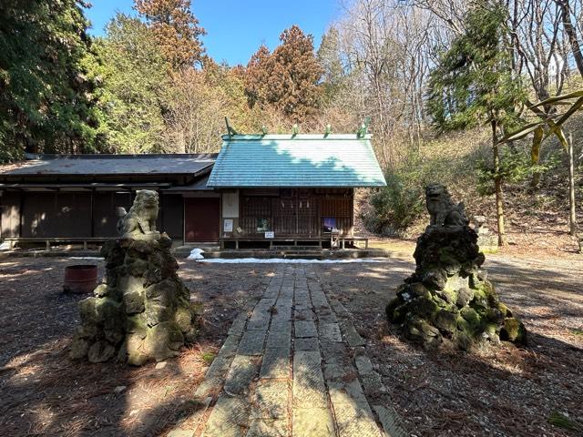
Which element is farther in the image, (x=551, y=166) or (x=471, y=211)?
(x=471, y=211)

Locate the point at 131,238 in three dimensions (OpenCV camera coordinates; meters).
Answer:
(-1.76, 0.23, 3.31)

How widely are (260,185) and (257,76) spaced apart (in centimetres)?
2676

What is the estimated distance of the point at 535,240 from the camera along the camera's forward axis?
11.9 m

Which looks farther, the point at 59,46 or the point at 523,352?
the point at 59,46

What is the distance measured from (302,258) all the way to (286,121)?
75.2 feet

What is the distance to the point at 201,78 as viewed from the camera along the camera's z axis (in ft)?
84.0

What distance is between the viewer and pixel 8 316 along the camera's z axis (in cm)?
452

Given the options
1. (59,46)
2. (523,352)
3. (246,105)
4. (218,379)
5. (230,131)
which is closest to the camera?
(218,379)

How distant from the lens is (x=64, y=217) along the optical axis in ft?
42.1

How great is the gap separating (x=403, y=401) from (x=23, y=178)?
1604 centimetres

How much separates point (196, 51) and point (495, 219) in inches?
1166

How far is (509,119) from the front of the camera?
1099 cm

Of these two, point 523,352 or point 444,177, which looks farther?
point 444,177

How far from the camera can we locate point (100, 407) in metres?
2.36

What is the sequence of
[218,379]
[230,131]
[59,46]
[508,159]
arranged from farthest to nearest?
[59,46] > [230,131] > [508,159] > [218,379]

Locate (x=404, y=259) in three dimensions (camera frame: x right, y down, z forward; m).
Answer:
(3.95, 1.42, 10.54)

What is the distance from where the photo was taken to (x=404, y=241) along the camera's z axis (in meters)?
14.9

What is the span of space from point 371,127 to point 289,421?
1031 inches

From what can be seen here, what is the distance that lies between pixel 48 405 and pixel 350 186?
1027cm

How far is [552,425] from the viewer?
2150 millimetres

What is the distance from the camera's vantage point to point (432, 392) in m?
2.51

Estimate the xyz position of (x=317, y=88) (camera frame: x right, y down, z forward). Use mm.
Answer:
(2778, -13892, 32156)
